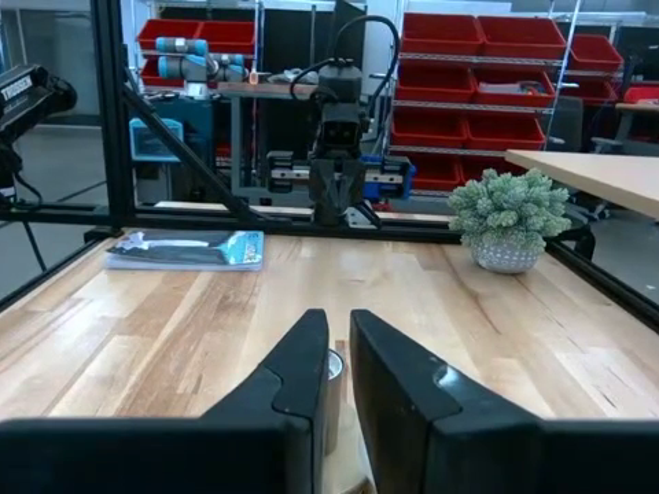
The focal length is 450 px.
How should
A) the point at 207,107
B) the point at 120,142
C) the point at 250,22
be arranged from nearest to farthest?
the point at 120,142
the point at 207,107
the point at 250,22

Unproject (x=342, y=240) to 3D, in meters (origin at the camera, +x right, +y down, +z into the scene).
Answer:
(0.020, -0.010, 0.747)

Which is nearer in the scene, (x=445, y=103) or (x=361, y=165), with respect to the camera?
(x=361, y=165)

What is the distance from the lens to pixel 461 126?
2.27 meters

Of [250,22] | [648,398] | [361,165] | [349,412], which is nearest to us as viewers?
[349,412]

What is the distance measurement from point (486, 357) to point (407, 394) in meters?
0.41

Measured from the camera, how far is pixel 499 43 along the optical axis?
2223 millimetres

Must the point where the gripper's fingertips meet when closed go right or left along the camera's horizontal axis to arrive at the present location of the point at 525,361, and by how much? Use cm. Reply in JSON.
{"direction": "right", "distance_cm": 18.7}

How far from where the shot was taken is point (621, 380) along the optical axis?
1.398 feet

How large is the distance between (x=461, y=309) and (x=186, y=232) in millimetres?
445

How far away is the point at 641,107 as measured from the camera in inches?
114.33

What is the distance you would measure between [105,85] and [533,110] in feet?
7.20

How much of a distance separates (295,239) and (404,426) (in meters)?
0.67

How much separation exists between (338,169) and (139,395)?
0.35 m

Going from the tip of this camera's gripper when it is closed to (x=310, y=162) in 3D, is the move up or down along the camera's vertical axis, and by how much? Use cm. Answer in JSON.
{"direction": "up", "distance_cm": 12.6}

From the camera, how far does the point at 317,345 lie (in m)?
0.08

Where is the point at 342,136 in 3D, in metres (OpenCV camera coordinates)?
(0.016, -0.142, 0.577)

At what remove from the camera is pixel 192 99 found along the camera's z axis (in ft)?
7.06

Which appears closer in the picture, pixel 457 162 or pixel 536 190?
pixel 536 190

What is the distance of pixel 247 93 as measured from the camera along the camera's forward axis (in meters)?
2.20

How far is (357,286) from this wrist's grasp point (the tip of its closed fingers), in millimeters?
474

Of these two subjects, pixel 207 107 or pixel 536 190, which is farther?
pixel 207 107

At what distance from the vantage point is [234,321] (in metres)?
0.47

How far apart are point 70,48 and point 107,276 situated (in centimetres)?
383.6

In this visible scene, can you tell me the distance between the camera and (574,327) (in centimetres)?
52.0

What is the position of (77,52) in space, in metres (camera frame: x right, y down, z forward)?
(-2.072, -1.600, 3.488)

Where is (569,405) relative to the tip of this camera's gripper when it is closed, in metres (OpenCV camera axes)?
(0.198, 0.114, 0.277)
